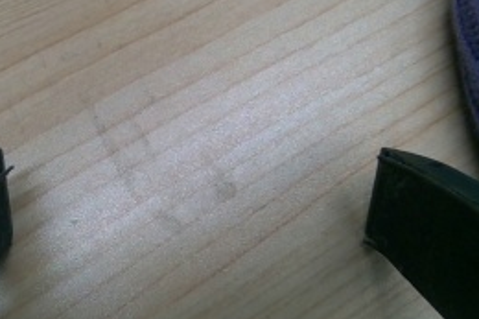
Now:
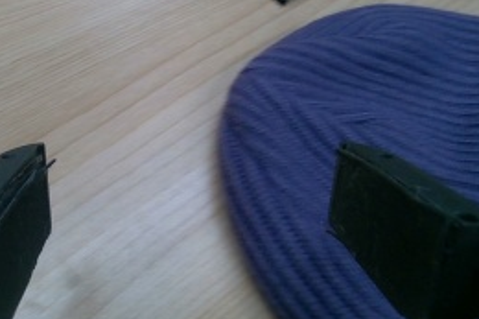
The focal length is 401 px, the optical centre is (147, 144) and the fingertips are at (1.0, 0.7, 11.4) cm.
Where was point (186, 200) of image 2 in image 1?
[397, 89]
